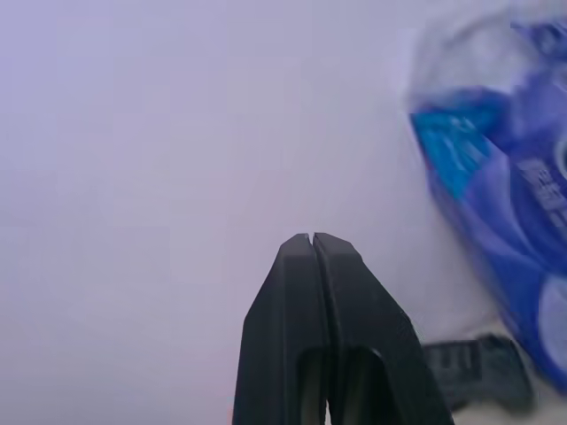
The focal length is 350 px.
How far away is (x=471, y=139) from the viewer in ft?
1.336

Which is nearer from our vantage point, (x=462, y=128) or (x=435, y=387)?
(x=435, y=387)

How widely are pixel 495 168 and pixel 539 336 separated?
18.0 cm

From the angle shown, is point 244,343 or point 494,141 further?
point 494,141

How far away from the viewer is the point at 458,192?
39.5 centimetres

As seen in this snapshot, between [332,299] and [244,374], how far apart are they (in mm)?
22

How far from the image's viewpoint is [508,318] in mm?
402

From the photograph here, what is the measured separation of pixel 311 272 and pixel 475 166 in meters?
0.386

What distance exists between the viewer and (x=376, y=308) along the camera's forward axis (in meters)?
0.067

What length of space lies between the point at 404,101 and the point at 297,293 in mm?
442

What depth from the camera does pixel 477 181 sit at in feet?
1.262

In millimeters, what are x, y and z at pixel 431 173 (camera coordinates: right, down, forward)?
(192, -52, 450)

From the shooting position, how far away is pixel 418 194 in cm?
46.3

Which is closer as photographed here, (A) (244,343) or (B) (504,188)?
(A) (244,343)

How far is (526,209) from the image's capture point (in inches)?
14.09

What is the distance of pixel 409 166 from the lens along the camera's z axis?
0.459m

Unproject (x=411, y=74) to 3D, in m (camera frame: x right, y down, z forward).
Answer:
(0.166, -0.180, 0.449)

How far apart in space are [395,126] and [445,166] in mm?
86

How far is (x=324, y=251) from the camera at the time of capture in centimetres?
8.2

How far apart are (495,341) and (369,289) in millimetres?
463

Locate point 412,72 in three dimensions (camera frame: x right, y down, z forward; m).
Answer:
(0.168, -0.184, 0.449)
